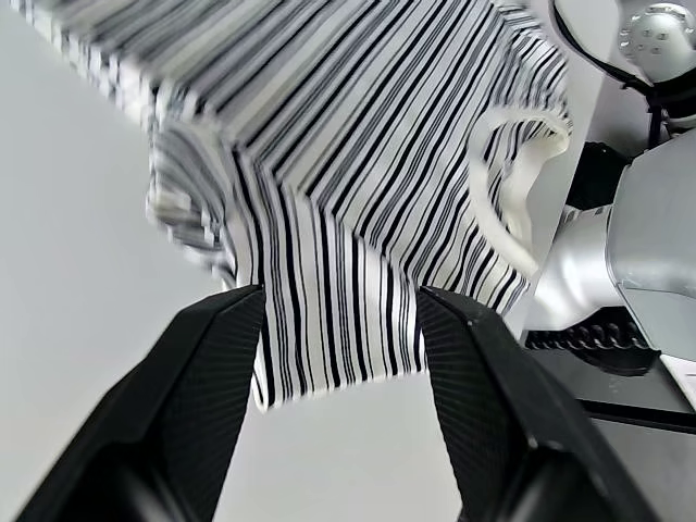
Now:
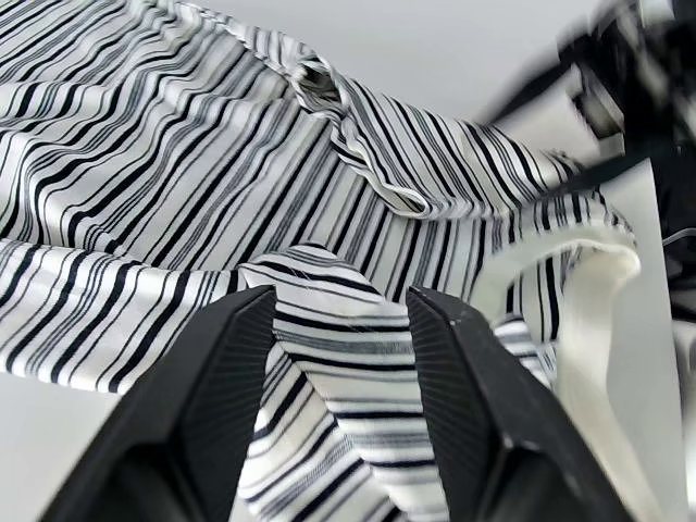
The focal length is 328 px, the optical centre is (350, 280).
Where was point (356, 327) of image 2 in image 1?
moved
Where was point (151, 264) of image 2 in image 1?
moved
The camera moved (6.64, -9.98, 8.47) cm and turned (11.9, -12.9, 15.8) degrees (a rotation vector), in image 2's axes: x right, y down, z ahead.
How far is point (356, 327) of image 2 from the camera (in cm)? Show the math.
Match in image 1: it moved, so can't triangulate
Depth ≈ 15.0 cm
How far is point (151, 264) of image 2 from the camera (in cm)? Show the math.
Match in image 1: it moved, so can't triangulate
Depth ≈ 15.5 cm
